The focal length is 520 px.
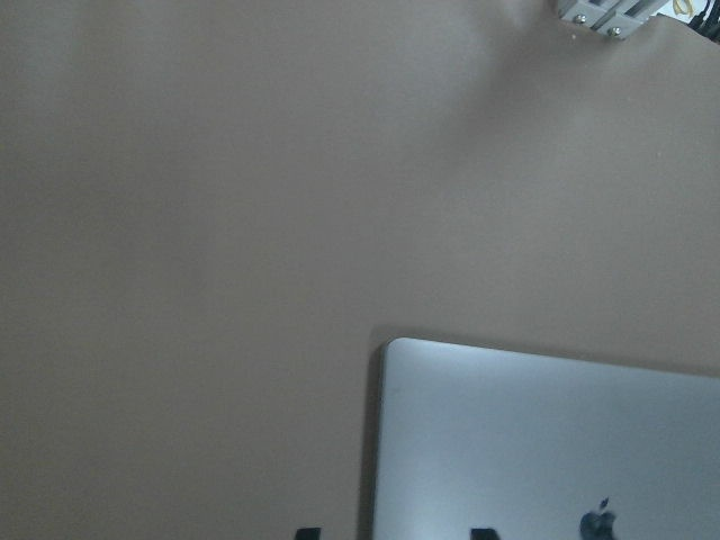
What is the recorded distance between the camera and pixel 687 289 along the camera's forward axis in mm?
410

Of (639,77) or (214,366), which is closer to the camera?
(214,366)

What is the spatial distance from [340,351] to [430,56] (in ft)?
0.717

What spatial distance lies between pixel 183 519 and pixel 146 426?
0.055 metres

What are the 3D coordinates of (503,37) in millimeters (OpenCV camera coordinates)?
(108, -178, 394)

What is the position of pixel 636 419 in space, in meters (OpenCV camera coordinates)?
(0.194, 0.103, 0.368)

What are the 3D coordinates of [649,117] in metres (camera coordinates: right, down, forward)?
(0.235, -0.126, 0.424)

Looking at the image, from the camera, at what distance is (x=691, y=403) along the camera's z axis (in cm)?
38.4

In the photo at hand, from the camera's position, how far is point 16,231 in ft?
0.933

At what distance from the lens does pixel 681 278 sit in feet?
1.343

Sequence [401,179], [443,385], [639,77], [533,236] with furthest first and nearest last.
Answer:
[639,77], [533,236], [401,179], [443,385]

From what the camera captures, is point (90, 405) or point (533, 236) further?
point (533, 236)

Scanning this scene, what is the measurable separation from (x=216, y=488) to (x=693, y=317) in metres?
0.369

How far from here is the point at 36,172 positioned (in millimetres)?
292

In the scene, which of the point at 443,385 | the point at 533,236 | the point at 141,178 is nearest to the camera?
the point at 141,178

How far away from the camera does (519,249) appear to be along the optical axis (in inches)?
14.62

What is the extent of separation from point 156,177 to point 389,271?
0.504 ft

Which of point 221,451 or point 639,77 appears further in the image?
point 639,77

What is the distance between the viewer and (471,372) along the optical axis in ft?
1.110

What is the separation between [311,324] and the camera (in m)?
0.322

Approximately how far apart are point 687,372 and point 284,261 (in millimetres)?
317

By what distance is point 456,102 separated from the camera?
375 millimetres

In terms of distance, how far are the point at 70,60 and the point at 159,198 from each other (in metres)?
0.096
